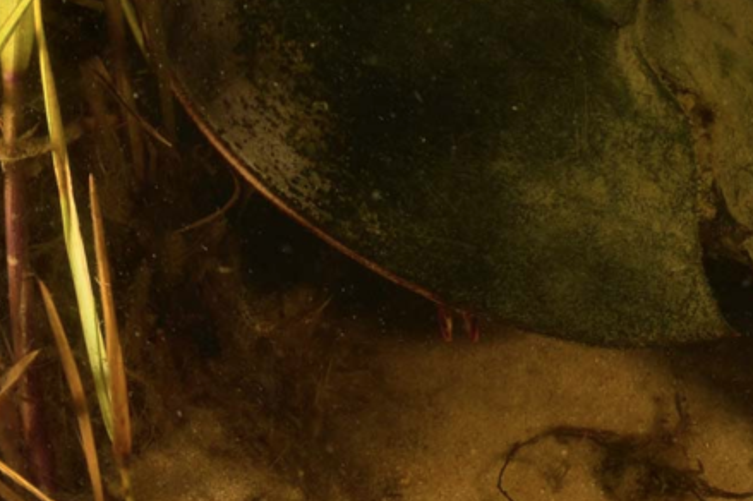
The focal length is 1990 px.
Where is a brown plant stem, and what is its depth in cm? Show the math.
Location: (21, 290)
Opposite edges: (7, 72), (40, 488)
Apparent span = sqrt((40 - 7)^2 + (488 - 72)^2) = 417 px
Physical span ≈ 13.1 cm
Distance from the camera = focal length * physical span / apparent span = 1990 * 13.1 / 417 = 62.5 cm
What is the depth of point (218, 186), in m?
0.57
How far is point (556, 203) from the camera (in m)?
0.55
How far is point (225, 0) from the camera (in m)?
0.56
